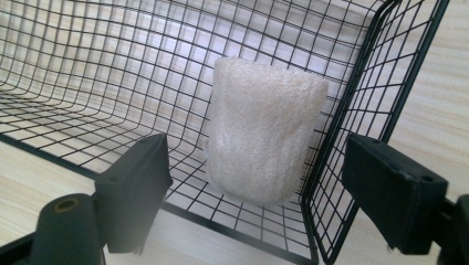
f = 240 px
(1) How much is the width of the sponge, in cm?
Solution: Measured across, the sponge comes to 5.4 cm.
